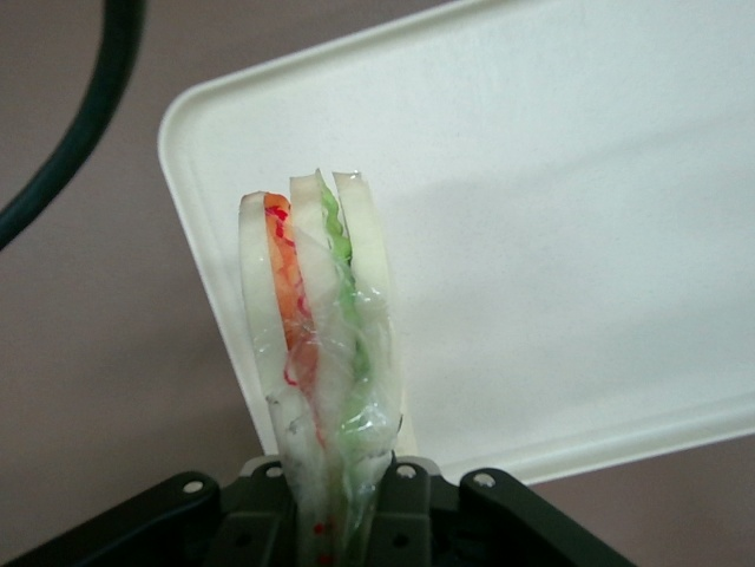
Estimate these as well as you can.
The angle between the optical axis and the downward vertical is 11°.
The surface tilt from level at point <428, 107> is 0°.
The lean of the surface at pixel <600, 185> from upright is 89°.
